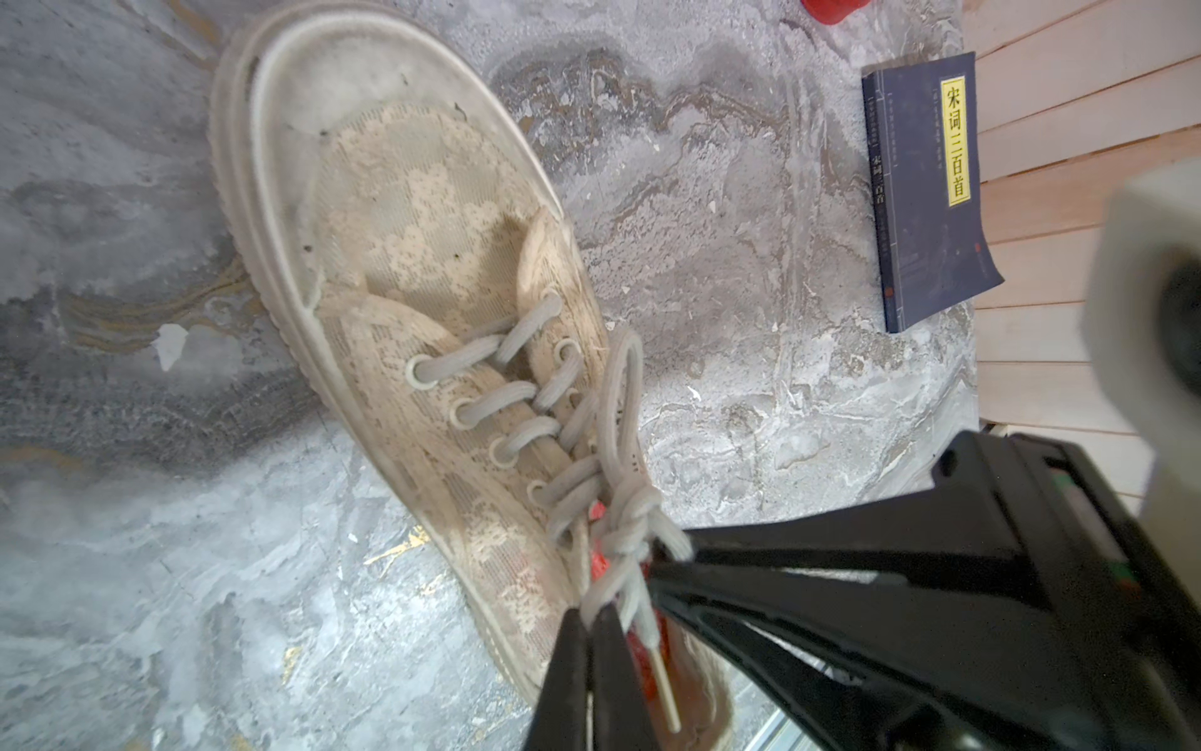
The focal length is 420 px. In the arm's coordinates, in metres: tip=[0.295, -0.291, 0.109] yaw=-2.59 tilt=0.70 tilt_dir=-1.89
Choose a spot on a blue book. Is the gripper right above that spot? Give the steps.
Blue book: pixel (919, 100)
Where the gripper would land: (529, 565)
Error right in the image ≈ 0.342 m
Error up in the image ≈ 0.243 m
Image right, in the arm's axes = (cos(yaw), sin(yaw)) = (cos(-2.59), sin(-2.59)) = (-0.852, -0.524)
Image up, in the arm's axes = (-sin(yaw), cos(yaw)) = (0.524, -0.852)
Move = error right × image right + error up × image up = 0.342 × (-0.852, -0.524) + 0.243 × (0.524, -0.852) = (-0.164, -0.386) m
New position = tip + move = (0.295, -0.291) + (-0.164, -0.386) = (0.131, -0.677) m
Length of the move = √((-0.164)² + (-0.386)²) = 0.419 m
Lined up (within 0.02 m)? 0.419 ≥ 0.02, so no
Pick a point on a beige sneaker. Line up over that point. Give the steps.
Beige sneaker: pixel (394, 212)
Where the gripper would land: (529, 565)
Error right in the image ≈ -0.032 m
Error up in the image ≈ 0.095 m
Image right, in the arm's axes = (cos(yaw), sin(yaw)) = (cos(-2.59), sin(-2.59)) = (-0.852, -0.524)
Image up, in the arm's axes = (-sin(yaw), cos(yaw)) = (0.524, -0.852)
Move = error right × image right + error up × image up = -0.032 × (-0.852, -0.524) + 0.095 × (0.524, -0.852) = (0.077, -0.064) m
New position = tip + move = (0.295, -0.291) + (0.077, -0.064) = (0.372, -0.355) m
Length of the move = √(0.077² + (-0.064)²) = 0.100 m
Lined up already (within 0.02 m)? 0.100 ≥ 0.02, so no
